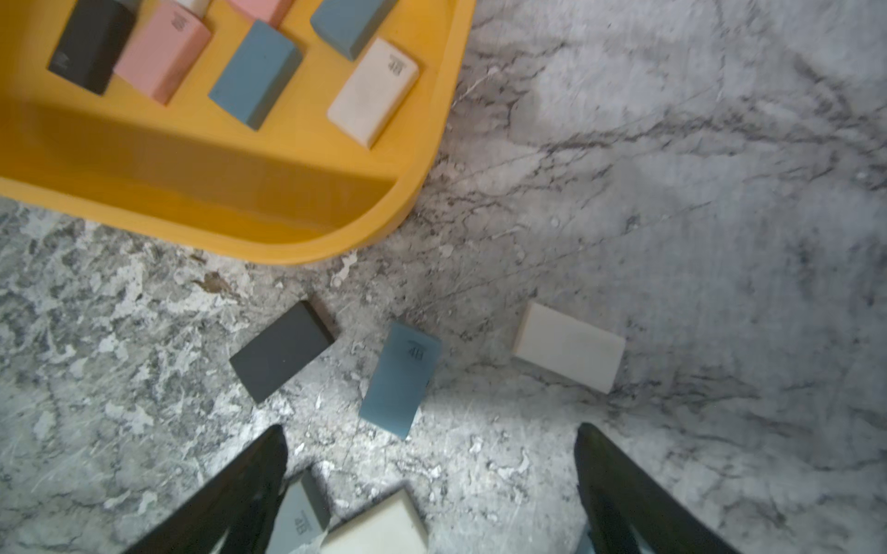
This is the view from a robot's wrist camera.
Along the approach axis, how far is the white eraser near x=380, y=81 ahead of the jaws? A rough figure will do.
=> 11cm forward.
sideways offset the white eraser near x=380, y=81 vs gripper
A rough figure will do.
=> 3cm left or so.
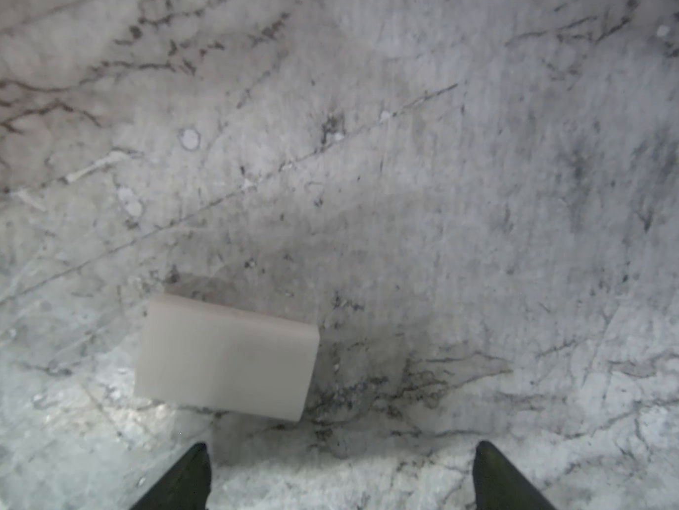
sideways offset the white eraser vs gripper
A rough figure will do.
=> 3cm left or so.
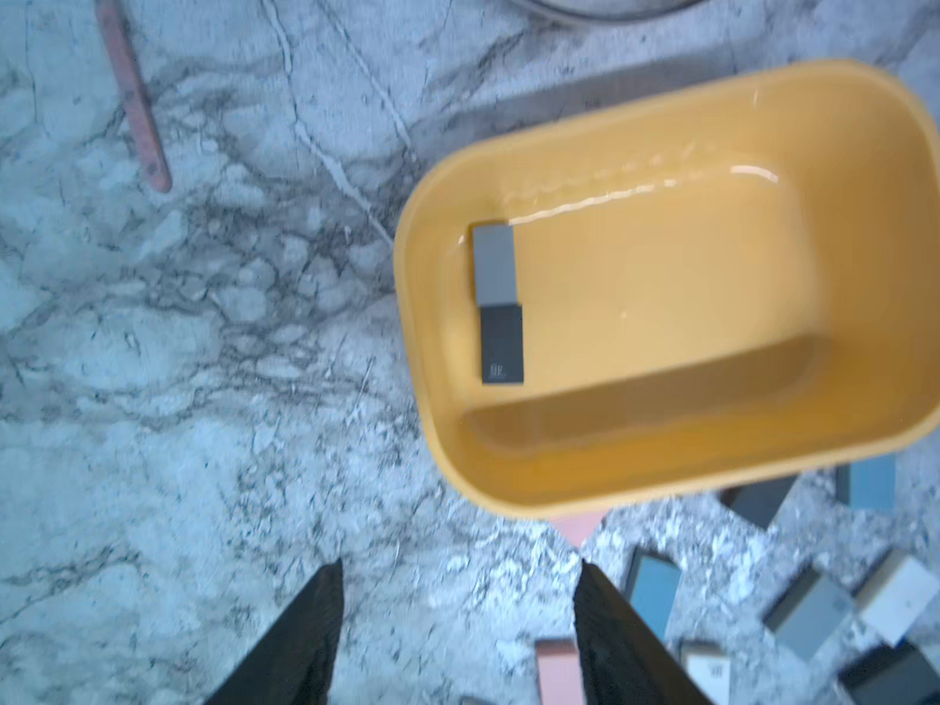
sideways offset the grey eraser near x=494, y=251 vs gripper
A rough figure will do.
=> 3cm right or so.
